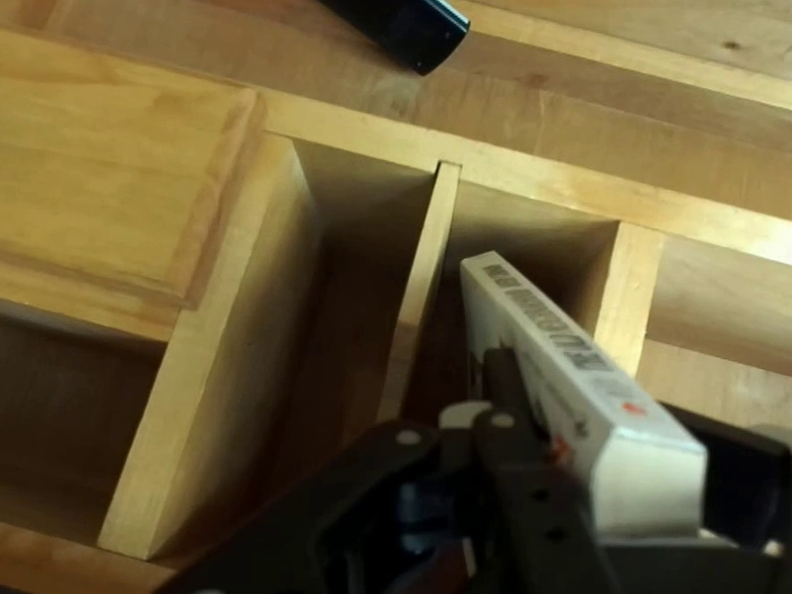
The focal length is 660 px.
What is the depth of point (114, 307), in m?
0.23
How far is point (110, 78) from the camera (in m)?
0.23
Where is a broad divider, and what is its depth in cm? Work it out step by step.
Pixel: (209, 384)
Endpoints: (156, 557), (302, 169)
Apparent size = √((302 − 156)² + (557 − 169)²) = 415 px
True size ≈ 15.8 cm
Depth = focal length × true size ÷ apparent size = 660 × 15.8 ÷ 415 = 25.1 cm
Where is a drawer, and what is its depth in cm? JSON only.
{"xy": [30, 160], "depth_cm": 22.4}
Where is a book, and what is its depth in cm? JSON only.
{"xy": [571, 347], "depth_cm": 14.8}
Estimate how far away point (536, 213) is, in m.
0.26
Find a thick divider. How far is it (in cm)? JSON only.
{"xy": [629, 295], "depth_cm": 24.2}
